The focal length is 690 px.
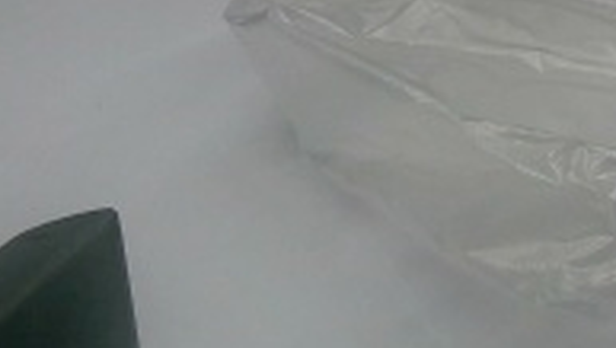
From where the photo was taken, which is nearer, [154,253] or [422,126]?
[422,126]

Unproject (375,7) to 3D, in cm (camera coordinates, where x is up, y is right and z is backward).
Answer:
(4.4, 1.9, -18.9)

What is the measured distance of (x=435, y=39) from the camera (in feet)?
0.59

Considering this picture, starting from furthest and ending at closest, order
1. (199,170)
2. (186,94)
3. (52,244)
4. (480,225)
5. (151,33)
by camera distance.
(151,33) → (186,94) → (199,170) → (480,225) → (52,244)

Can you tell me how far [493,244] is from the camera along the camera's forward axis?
0.467 feet

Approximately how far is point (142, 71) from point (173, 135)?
0.168 feet

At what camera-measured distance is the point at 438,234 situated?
0.503 feet

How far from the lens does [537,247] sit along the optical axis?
137 millimetres

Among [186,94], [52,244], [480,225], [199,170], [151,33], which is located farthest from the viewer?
[151,33]

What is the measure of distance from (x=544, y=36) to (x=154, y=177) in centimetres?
12.6

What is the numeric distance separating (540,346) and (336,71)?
0.09 m

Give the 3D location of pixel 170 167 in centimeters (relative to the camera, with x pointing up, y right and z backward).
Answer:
(0.1, -4.3, -23.0)

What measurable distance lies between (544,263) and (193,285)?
0.09 meters

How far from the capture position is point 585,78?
165mm

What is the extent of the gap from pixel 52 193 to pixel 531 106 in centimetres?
14.5

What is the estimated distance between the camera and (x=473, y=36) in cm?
17.5

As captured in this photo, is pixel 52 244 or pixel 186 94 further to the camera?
pixel 186 94

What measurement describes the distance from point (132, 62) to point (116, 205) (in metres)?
0.10

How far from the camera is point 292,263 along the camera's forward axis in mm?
188

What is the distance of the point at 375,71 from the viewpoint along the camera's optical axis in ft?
0.55

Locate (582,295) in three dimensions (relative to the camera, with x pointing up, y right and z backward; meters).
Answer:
(-0.024, 0.055, -0.132)

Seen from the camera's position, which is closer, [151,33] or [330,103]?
[330,103]

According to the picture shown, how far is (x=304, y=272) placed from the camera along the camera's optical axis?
0.606ft
